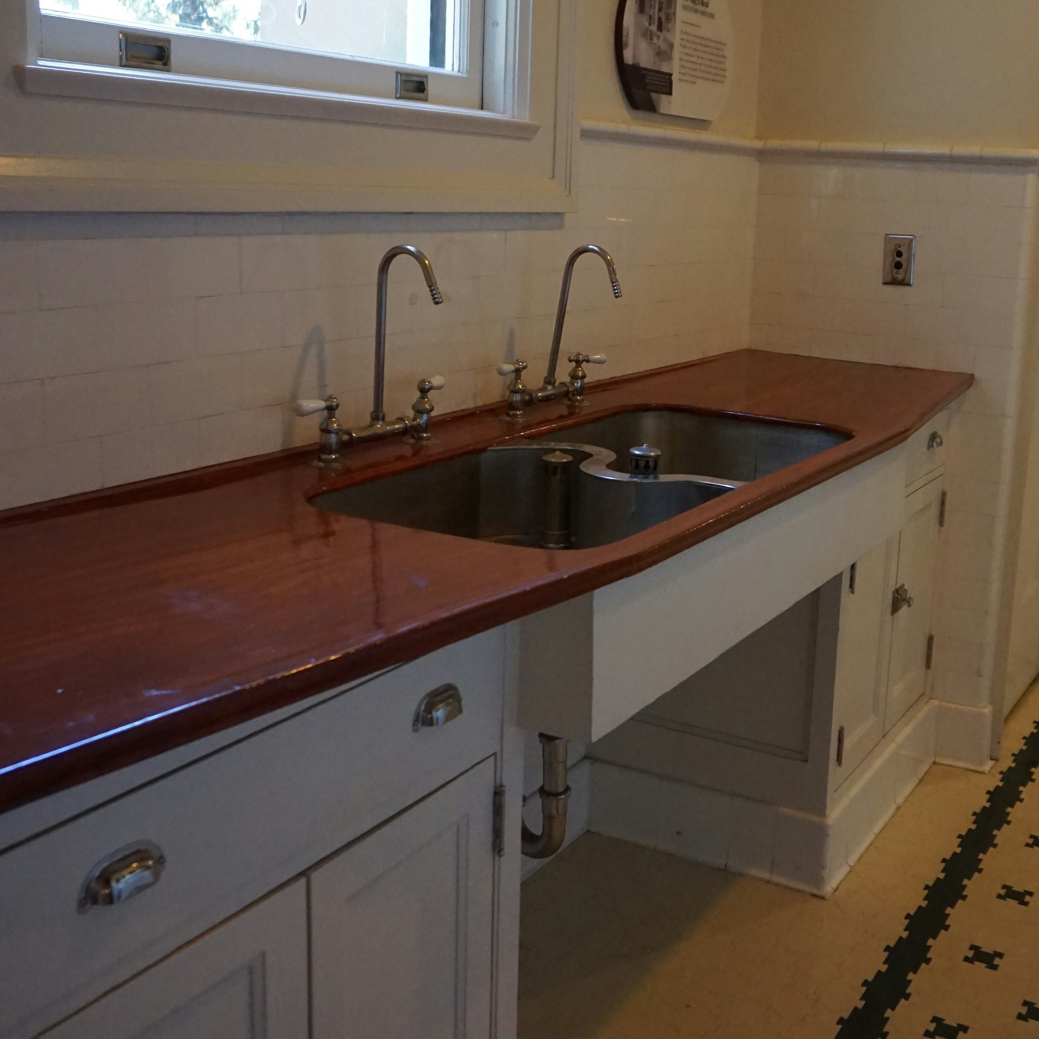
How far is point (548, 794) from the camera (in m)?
2.027
